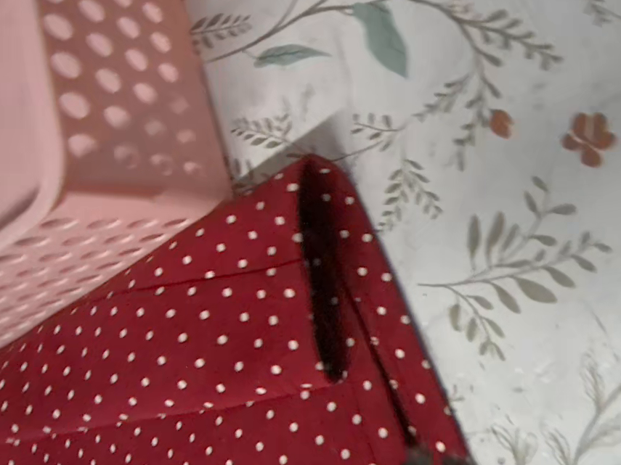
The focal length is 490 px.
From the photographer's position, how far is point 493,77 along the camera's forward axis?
0.576 ft

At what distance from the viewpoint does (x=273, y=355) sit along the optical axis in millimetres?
211

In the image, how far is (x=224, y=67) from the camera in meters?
0.257

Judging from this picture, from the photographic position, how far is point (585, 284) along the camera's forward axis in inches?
5.98

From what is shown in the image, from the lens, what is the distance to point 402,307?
0.631 feet

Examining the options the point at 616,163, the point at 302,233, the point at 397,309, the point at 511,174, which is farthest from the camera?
the point at 302,233

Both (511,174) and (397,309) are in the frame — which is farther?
(397,309)

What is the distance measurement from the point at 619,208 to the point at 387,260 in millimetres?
92

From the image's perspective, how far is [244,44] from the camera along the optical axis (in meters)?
0.251

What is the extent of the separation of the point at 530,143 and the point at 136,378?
19.6 cm

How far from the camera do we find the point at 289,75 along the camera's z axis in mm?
236

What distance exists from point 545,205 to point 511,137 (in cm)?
2.8

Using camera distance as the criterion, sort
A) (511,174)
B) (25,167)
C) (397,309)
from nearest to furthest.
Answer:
(511,174), (397,309), (25,167)

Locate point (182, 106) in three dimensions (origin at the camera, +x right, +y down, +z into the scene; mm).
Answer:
(-53, -54, 242)

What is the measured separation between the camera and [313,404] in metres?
0.217

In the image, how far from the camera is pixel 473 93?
18.1 centimetres

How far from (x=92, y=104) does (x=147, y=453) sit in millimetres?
167

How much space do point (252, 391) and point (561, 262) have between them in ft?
0.441

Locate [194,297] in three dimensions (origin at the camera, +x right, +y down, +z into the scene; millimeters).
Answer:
(-47, 26, 237)

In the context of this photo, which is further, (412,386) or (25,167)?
(25,167)

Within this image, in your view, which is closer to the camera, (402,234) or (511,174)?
(511,174)

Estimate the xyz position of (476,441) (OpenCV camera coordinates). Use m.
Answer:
(0.061, 0.072, 0.174)

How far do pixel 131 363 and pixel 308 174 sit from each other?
11.4 cm
